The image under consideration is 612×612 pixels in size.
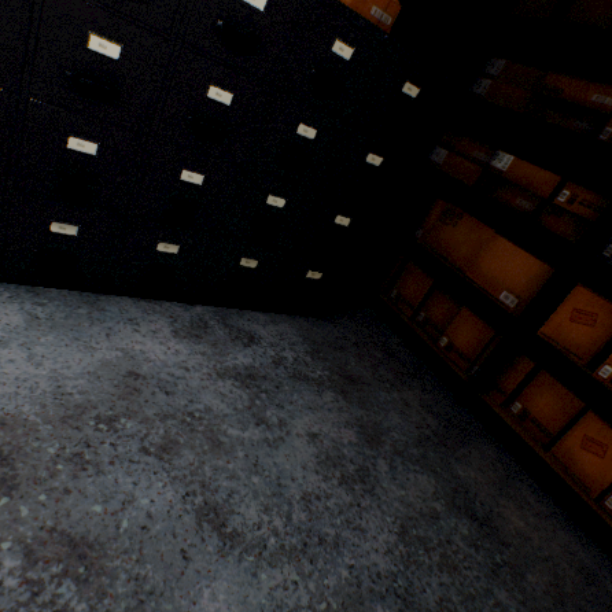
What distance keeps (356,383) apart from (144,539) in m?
1.23

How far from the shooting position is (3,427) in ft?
3.67

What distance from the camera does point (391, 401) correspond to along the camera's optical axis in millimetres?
2110

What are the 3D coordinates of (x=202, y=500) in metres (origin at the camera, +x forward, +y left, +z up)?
(1.22, 0.29, -0.54)

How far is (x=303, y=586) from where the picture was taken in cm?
115

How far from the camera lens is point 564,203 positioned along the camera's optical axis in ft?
6.99

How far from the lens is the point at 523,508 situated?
1.88m

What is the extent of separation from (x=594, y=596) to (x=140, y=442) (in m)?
1.66

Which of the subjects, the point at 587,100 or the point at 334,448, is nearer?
the point at 334,448

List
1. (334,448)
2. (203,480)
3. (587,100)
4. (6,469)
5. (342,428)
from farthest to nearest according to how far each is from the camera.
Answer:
(587,100) > (342,428) > (334,448) > (203,480) > (6,469)

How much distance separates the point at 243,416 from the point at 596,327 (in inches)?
61.8

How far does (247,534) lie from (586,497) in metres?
1.54

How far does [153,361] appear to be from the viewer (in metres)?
1.59

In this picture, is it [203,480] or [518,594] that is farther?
[518,594]

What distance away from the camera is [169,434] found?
4.43ft

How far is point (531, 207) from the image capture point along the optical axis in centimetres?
228

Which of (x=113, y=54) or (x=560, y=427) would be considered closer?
(x=113, y=54)

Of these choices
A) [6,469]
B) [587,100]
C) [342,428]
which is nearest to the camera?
[6,469]

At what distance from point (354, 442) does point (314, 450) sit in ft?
0.69

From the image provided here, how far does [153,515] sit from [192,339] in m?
0.80

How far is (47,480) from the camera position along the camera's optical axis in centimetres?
106

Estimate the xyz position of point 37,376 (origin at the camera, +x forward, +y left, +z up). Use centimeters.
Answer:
(130, 82, -22)

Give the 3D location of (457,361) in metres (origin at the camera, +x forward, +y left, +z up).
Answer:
(2.51, -0.84, -0.31)
